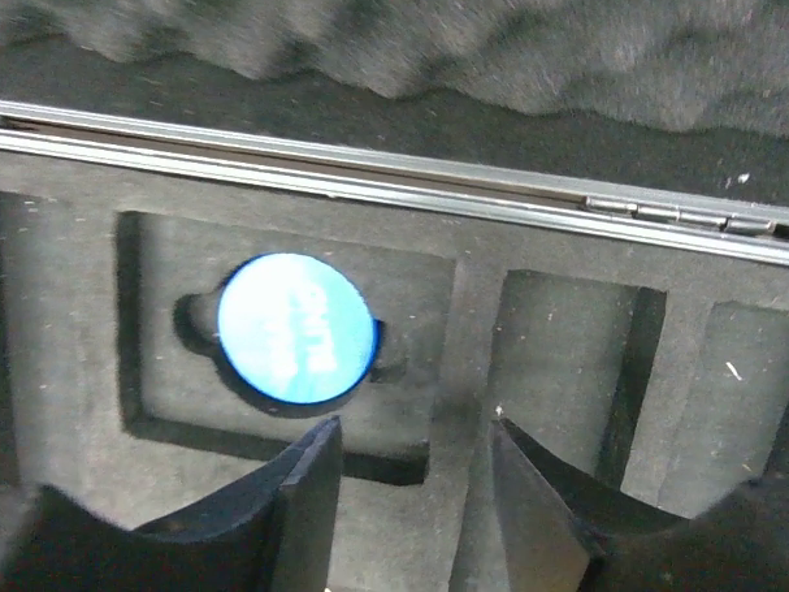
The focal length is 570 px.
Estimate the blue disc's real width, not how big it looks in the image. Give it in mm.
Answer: I'd put it at 46 mm.
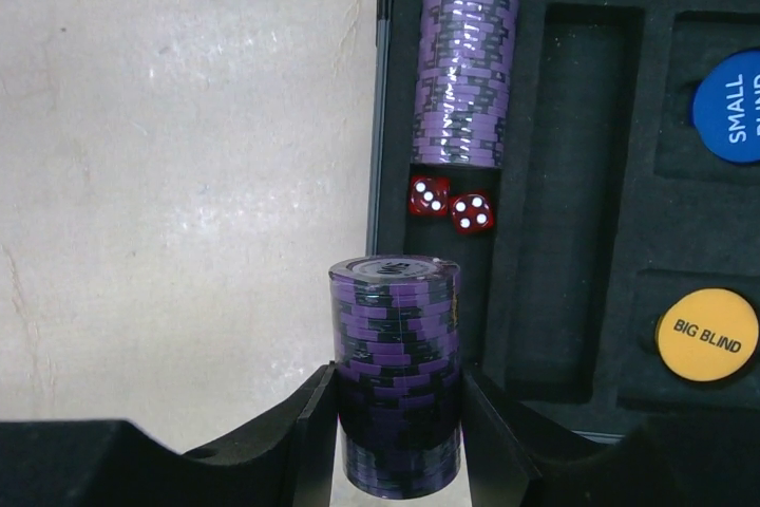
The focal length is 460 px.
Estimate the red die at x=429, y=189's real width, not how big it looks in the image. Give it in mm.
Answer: I'd put it at 18 mm.
